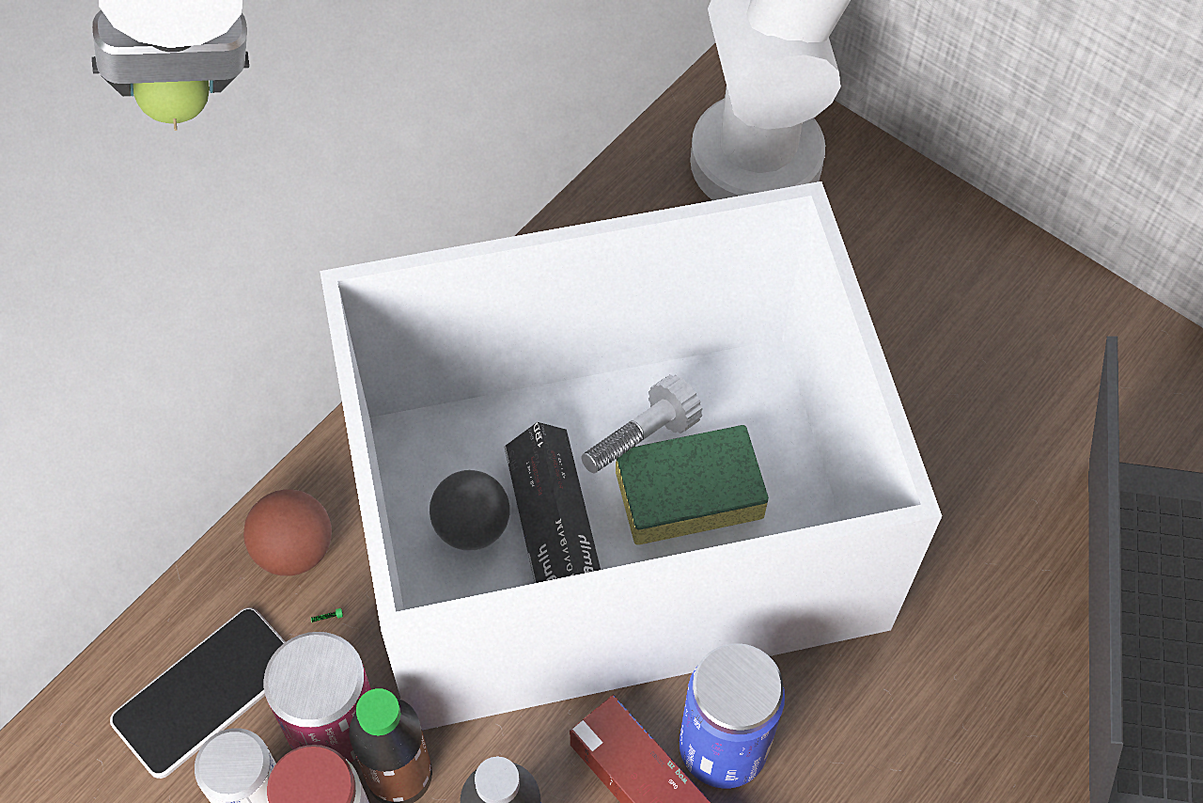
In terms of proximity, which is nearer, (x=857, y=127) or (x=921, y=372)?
(x=921, y=372)

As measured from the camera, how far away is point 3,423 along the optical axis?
2.150m

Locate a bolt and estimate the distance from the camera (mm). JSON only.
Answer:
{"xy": [663, 410], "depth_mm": 1392}

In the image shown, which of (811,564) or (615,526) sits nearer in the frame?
(811,564)

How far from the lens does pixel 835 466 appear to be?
138.0cm

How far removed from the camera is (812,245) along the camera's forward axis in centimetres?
132.0

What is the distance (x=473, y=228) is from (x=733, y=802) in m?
1.204

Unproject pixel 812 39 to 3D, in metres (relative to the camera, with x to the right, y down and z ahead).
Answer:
(0.178, -0.305, 1.382)

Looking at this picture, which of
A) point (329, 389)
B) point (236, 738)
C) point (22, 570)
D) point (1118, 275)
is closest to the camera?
point (236, 738)

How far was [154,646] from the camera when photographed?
4.389 feet

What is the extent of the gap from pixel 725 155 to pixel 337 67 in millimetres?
1074

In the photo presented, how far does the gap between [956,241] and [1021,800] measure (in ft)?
1.741

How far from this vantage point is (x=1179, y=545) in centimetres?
137.7

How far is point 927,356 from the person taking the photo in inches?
58.27

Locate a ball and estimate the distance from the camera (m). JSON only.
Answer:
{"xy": [288, 532], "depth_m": 1.315}

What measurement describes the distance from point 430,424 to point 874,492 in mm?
399

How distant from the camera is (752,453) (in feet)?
4.542

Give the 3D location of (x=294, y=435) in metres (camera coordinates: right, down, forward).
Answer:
(-0.402, 0.045, 2.146)

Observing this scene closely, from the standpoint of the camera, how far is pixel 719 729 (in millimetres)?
1170
